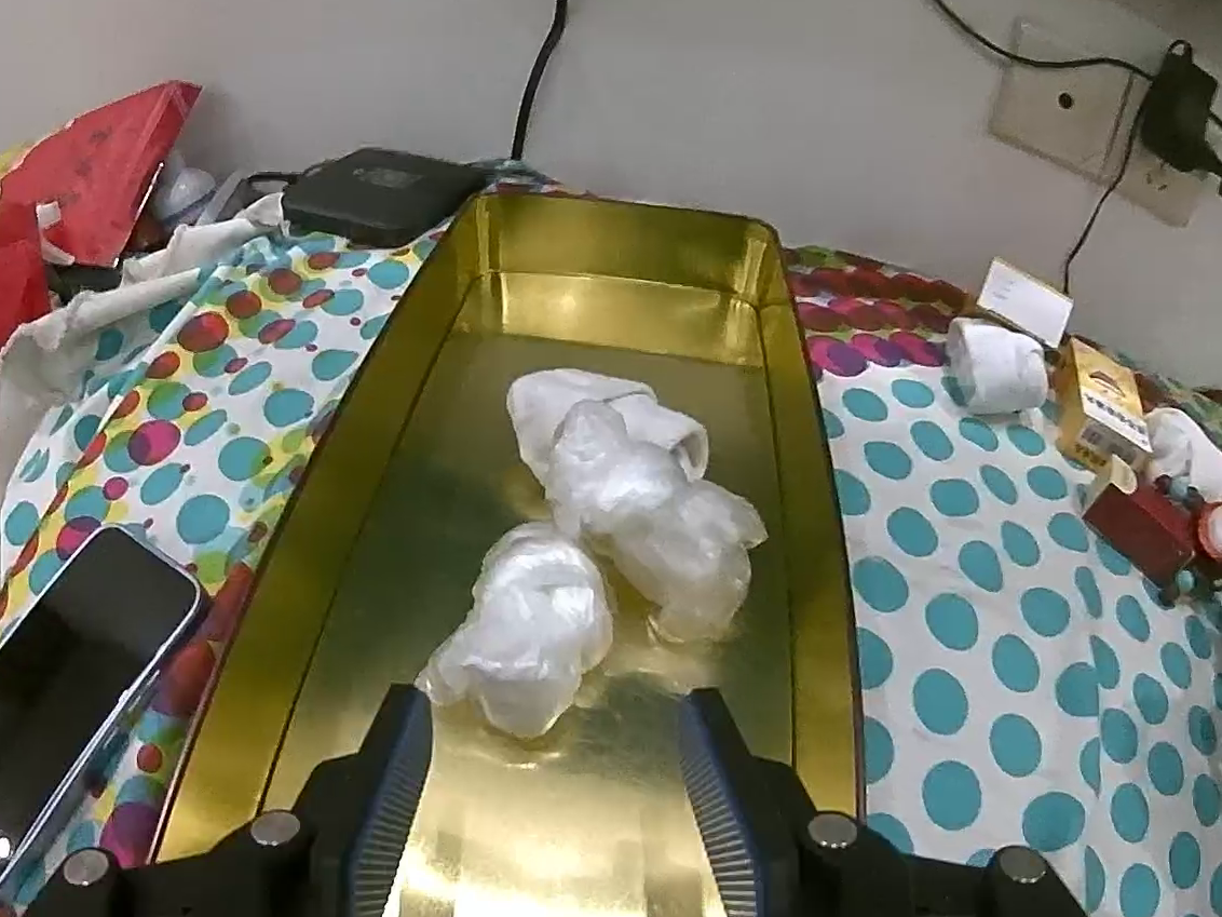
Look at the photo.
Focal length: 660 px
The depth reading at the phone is 17.9 centimeters.
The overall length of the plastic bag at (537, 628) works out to 5.6 centimeters.
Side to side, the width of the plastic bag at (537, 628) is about 3.8 centimeters.
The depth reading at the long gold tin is 16.0 centimeters.
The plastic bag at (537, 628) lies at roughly 18.0 centimeters from the camera.
